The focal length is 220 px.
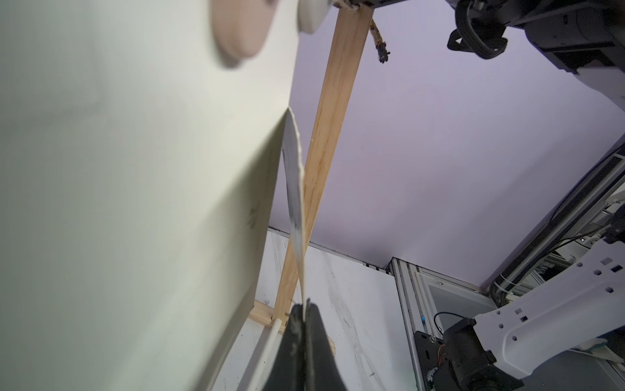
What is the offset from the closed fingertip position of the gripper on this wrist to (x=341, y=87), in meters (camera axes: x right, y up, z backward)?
(0.031, 0.138, -0.101)

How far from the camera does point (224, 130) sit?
0.221 ft

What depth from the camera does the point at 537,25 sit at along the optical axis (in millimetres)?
170

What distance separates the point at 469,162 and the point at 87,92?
62.6 cm

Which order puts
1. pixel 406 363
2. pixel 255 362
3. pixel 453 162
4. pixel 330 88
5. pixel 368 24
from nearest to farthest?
1. pixel 368 24
2. pixel 330 88
3. pixel 255 362
4. pixel 406 363
5. pixel 453 162

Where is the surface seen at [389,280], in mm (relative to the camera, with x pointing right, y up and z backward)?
(219, -222, -588)

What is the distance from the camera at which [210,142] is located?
0.06 metres

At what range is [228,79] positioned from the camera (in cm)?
6.2

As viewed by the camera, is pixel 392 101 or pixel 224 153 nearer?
pixel 224 153

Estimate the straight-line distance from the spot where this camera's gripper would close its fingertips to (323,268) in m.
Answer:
0.48

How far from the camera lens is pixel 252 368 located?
346 mm

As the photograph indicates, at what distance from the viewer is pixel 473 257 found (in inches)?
24.40

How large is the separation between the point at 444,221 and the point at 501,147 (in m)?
0.20

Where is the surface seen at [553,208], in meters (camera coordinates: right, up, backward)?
(0.586, -0.035, -0.521)

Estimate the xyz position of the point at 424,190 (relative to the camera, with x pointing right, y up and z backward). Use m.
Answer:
(0.295, 0.005, -0.554)

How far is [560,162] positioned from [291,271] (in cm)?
61.7

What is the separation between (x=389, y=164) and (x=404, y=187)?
0.07 meters

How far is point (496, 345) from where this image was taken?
0.30m

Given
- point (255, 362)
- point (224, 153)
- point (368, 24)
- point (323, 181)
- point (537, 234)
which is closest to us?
point (224, 153)

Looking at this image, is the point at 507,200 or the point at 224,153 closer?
the point at 224,153

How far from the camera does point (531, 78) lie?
420mm

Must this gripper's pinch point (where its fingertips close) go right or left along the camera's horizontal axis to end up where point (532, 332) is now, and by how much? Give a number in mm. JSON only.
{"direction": "right", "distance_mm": 287}

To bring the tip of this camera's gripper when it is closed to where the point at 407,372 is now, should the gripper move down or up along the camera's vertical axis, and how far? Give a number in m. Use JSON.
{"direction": "down", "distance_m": 0.264}

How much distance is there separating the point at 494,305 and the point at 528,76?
55.5cm

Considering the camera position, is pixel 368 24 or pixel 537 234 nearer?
pixel 368 24

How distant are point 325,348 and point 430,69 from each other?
1.707 feet

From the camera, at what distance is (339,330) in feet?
1.44
